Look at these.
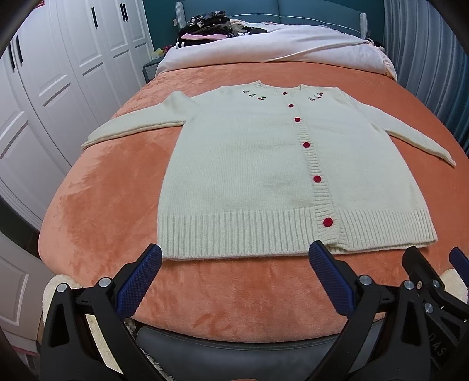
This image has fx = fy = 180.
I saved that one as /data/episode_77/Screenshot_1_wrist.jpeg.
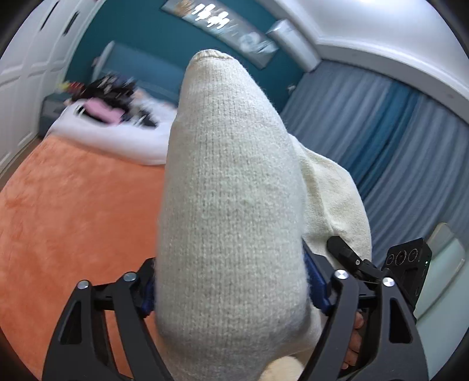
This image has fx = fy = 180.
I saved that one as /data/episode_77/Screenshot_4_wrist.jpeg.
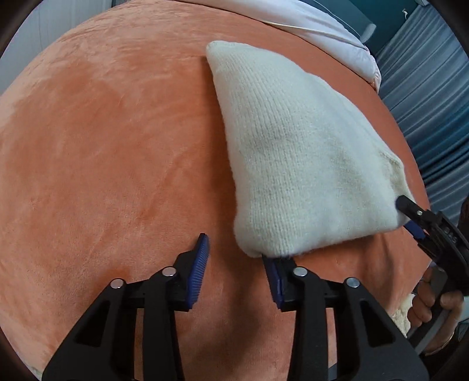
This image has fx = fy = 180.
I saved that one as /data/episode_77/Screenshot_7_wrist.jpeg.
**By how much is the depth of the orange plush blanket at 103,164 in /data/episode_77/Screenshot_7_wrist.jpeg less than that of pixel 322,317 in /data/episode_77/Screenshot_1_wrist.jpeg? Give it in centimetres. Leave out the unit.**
3.7

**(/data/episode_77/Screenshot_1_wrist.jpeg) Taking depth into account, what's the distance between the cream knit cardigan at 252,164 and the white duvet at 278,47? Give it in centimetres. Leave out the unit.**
87.5

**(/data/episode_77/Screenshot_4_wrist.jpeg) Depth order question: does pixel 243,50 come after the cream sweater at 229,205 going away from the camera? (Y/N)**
Y

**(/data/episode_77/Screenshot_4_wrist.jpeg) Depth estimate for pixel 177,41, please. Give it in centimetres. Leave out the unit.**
125.3

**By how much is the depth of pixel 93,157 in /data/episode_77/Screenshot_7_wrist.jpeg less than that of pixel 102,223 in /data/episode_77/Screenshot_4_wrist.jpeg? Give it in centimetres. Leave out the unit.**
36.1

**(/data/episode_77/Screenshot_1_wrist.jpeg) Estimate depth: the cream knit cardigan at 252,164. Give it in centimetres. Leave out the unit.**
28.2

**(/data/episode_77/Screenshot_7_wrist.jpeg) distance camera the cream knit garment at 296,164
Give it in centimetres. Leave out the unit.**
10.5

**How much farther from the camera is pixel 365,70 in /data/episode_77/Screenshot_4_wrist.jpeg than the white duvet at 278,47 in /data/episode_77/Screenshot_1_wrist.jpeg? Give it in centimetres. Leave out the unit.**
67.6

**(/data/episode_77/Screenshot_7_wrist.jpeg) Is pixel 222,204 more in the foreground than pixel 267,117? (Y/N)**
N

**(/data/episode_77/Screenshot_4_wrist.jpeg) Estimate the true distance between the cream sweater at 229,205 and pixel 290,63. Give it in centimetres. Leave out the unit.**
273.4

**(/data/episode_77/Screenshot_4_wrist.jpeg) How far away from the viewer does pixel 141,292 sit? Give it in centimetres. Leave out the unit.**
6.9

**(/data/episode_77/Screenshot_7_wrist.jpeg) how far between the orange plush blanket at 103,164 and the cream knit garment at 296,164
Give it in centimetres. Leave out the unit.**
13.9

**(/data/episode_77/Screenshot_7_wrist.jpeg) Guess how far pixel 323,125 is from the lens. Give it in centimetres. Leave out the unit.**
11.9

